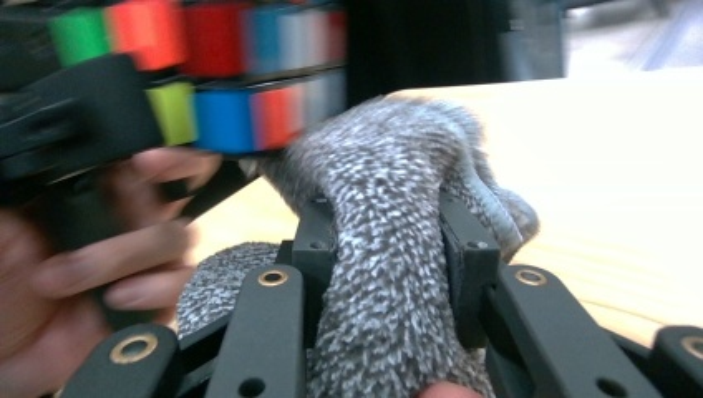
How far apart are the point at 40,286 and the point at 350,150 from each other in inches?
5.52

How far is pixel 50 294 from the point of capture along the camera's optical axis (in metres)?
0.14

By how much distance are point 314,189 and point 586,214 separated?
23.2cm

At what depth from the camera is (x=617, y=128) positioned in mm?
324

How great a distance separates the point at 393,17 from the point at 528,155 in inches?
43.73

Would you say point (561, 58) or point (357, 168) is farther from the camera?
point (561, 58)

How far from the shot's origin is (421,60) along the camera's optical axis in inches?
52.36

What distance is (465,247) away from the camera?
0.241 ft

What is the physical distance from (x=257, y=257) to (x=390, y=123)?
0.06m

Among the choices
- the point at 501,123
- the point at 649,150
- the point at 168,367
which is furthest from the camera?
the point at 501,123

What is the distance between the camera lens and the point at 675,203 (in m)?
0.23

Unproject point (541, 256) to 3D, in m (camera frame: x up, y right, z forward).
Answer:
(-0.037, 0.123, 0.231)

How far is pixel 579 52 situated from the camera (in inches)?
90.79

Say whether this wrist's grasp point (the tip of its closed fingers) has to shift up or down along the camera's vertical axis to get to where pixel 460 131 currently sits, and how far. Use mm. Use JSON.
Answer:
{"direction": "up", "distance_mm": 27}

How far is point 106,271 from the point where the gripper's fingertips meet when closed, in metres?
0.12

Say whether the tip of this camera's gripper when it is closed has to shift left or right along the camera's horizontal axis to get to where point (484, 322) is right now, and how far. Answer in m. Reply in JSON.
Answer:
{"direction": "right", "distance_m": 0.020}

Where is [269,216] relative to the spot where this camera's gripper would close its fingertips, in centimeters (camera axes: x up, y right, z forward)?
(-1.4, -10.1, 29.7)

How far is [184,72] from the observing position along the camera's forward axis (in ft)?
0.29

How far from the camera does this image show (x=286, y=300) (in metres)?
0.06

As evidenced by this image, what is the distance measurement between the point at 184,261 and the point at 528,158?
298 mm

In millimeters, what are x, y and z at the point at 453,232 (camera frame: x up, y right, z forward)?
(-8, 23, 80)

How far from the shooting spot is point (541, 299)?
6.5 centimetres

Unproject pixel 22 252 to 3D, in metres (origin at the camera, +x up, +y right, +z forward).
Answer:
(-0.021, -0.129, 0.141)

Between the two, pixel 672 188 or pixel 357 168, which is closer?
pixel 357 168

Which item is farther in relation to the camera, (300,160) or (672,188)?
(672,188)

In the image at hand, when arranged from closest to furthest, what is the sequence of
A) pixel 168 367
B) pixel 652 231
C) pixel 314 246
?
pixel 168 367 < pixel 314 246 < pixel 652 231

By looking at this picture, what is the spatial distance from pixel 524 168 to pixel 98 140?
318 mm
